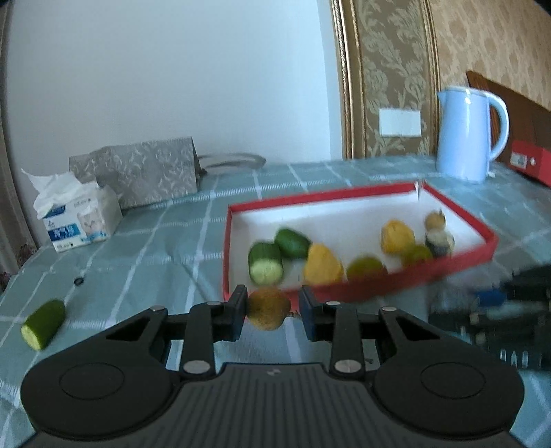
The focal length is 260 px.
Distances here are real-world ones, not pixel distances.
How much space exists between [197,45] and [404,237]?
0.772 m

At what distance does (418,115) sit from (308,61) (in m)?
0.413

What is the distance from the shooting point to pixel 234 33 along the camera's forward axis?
2.027 ft

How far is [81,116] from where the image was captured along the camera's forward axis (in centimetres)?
63.0

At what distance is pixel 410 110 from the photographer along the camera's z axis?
712 mm

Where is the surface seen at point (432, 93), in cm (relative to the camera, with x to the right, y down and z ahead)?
(55.9, -47.8, 68.7)

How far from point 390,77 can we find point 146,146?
0.734m

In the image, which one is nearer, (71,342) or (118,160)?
(71,342)

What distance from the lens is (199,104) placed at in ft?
2.311

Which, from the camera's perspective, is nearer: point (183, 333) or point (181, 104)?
point (183, 333)

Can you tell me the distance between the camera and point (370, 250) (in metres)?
0.290

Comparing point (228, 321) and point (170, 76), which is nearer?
point (228, 321)

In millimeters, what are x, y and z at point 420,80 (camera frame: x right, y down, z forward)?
(506, -512, 668)

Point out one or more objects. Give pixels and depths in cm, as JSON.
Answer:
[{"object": "brownish fruit", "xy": [269, 308], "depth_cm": 13.2}, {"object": "pale blue kettle", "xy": [465, 134], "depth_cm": 46.6}]

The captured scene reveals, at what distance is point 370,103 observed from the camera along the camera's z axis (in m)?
0.688

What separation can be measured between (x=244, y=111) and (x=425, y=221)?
630mm

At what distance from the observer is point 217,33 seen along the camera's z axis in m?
0.610

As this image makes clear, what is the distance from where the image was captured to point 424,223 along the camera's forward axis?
1.079ft
